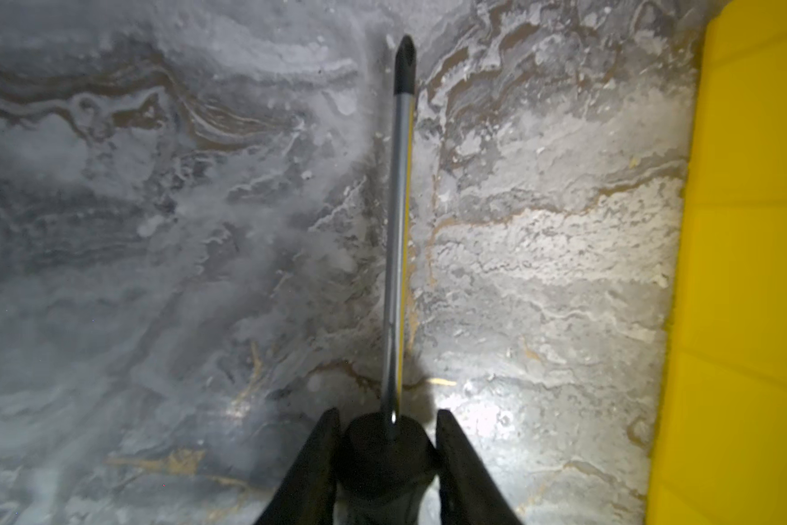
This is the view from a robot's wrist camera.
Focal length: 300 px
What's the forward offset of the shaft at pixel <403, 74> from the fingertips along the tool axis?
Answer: About 2.8 cm.
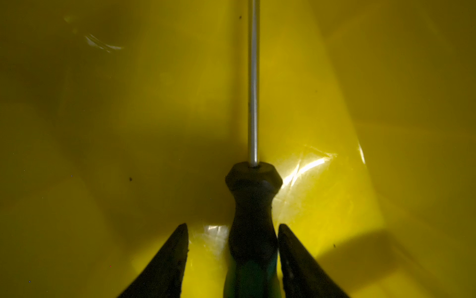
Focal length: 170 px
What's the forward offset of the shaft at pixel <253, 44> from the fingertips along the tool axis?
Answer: About 3.4 cm.
